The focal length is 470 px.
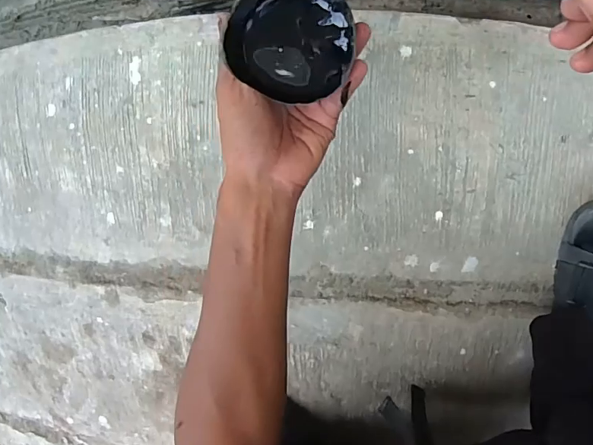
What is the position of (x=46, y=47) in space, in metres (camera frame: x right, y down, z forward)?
(-0.326, -0.214, 0.500)

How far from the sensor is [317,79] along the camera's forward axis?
30.0 cm

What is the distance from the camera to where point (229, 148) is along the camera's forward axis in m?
0.306

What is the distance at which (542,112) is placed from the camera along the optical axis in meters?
0.431

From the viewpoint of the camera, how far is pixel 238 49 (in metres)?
0.298

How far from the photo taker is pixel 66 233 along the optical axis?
57.2cm

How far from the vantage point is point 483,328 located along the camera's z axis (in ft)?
1.680

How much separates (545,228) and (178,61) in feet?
1.465

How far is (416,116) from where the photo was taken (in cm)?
45.8

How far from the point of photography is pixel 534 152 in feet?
1.454

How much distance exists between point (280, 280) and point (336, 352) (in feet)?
0.860

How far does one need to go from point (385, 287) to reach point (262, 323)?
0.239m

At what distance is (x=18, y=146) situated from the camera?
0.546 metres

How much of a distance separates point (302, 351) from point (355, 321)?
7.9cm

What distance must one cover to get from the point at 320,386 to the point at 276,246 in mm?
318

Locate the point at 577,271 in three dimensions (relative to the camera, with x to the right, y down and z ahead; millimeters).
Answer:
(293, 51, 427)

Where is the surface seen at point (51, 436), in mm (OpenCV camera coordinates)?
(-477, 377, 718)
